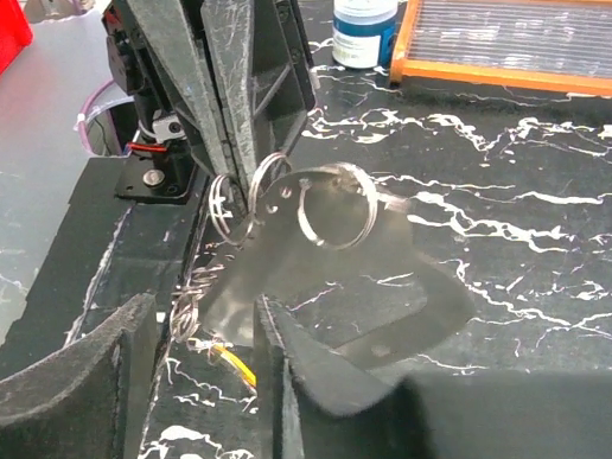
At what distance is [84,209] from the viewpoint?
1.452 feet

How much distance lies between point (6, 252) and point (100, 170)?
0.117 meters

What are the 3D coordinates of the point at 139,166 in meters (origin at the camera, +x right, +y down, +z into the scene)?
(-0.158, -0.060, 0.471)

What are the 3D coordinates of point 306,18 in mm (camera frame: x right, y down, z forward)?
(-2, -261, 649)

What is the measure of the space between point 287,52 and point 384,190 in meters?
0.251

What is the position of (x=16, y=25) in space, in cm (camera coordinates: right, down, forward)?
(-37.1, -26.3, 61.4)

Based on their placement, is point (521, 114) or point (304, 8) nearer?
point (521, 114)

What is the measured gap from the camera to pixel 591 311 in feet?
1.234

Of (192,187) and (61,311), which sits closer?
(61,311)

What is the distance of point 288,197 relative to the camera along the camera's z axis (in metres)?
0.176

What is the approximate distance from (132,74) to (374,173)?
0.732 ft

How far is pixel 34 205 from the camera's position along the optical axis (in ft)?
1.467

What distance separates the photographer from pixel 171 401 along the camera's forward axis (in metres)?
0.329

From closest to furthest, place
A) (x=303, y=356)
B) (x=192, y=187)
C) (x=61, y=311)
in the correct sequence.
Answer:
(x=303, y=356)
(x=61, y=311)
(x=192, y=187)

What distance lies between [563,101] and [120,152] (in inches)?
17.19

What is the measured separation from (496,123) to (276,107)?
1.131ft

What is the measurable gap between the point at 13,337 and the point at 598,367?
1.314 ft

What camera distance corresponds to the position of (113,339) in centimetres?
9.9

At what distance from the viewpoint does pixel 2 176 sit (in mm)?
475

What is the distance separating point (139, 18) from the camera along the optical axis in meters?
0.182

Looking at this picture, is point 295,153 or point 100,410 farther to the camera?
point 295,153

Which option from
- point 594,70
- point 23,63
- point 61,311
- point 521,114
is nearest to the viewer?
point 61,311

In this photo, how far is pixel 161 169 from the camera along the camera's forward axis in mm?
469
